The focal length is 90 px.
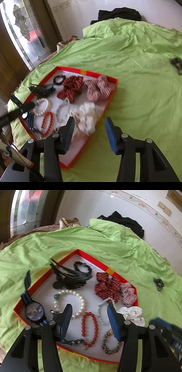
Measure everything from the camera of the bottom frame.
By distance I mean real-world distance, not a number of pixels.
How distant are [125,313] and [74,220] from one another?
732 millimetres

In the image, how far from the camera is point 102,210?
67.8 centimetres

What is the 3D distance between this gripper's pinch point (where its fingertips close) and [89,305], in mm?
70

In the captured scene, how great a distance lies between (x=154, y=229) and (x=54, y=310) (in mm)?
1036

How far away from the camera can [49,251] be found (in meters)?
0.25

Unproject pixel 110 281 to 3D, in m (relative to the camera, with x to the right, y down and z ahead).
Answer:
(0.057, 0.001, 0.245)

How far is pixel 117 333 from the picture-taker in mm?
65

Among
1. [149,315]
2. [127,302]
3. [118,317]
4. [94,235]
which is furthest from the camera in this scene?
[94,235]

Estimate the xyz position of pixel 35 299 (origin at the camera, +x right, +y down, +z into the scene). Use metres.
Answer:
(-0.116, 0.039, 0.149)

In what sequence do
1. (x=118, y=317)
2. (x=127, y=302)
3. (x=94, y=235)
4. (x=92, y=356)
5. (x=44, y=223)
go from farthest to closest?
(x=44, y=223), (x=94, y=235), (x=127, y=302), (x=92, y=356), (x=118, y=317)

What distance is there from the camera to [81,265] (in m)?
0.27

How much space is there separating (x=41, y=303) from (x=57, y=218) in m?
1.10

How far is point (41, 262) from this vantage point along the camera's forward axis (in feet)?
0.70

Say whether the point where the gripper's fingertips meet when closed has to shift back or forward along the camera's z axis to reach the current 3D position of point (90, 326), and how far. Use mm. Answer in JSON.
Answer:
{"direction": "forward", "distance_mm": 35}

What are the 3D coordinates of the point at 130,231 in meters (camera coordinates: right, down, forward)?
(0.310, -0.384, 0.539)

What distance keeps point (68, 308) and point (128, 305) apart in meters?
0.20

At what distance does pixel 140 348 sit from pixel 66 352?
0.20 metres

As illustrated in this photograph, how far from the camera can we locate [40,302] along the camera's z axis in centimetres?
15.2

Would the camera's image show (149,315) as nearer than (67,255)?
No

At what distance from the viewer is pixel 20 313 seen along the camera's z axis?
110 mm

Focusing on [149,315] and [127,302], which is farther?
[149,315]

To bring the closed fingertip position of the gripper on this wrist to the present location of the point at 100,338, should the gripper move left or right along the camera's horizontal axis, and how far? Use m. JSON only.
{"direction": "right", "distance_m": 0.022}

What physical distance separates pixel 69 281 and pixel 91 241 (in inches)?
13.36

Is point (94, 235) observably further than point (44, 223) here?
No

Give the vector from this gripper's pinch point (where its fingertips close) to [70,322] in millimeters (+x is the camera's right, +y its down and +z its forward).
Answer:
(-39, 45, 24)

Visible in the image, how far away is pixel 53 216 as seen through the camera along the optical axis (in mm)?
746

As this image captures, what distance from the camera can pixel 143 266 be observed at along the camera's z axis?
0.54 metres
